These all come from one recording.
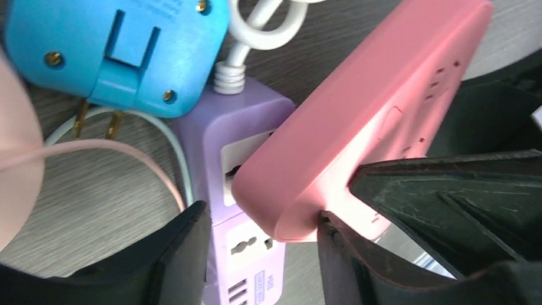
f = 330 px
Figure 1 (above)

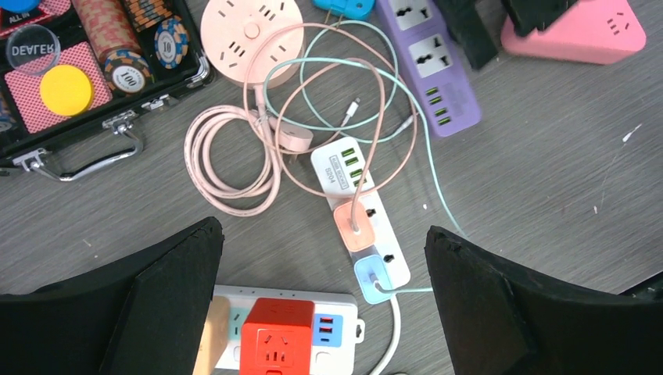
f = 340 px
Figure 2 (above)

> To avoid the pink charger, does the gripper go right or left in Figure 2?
Left.
